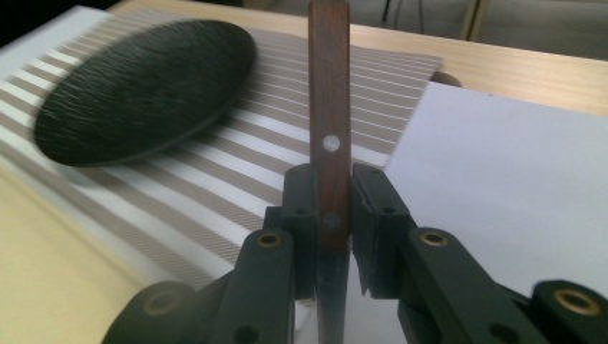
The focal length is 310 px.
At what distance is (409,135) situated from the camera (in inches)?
8.72

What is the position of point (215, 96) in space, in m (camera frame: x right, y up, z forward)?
(-0.075, 0.064, 0.265)

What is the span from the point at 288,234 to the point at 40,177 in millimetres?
280

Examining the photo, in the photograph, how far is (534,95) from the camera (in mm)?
255

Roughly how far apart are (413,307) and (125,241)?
0.633ft

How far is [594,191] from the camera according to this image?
0.574 feet

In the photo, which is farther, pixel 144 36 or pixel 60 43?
pixel 60 43

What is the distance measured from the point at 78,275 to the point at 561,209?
11.18 inches

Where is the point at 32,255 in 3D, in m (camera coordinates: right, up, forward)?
(-0.178, -0.055, 0.203)

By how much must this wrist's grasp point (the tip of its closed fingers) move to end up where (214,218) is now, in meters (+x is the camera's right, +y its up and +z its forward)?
(-0.067, -0.024, 0.090)

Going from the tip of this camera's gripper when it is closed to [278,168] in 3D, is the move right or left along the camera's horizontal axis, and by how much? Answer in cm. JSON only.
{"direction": "left", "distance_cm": 2.6}

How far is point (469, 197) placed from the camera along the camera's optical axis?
0.605 feet

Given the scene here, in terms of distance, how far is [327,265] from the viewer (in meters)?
0.096

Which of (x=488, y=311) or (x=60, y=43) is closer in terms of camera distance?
(x=488, y=311)

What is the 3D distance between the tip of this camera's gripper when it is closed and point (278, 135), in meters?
0.136

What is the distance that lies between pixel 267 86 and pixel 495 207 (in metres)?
0.202

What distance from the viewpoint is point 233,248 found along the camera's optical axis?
0.187 meters

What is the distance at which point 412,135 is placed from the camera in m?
0.221

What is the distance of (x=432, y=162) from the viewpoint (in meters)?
0.204

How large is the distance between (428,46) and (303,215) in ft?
1.001

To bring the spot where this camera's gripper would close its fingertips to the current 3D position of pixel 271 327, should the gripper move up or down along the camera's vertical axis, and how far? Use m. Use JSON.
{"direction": "down", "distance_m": 0.017}

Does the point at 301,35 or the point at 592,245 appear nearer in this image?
the point at 592,245

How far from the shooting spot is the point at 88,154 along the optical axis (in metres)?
0.236

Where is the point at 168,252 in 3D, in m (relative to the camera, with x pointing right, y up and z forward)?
(-0.083, -0.050, 0.192)

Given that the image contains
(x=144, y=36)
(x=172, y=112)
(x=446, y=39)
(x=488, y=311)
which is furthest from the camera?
(x=144, y=36)

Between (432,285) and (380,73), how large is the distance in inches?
9.52

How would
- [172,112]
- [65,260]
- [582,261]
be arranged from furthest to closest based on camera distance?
[172,112] > [65,260] > [582,261]
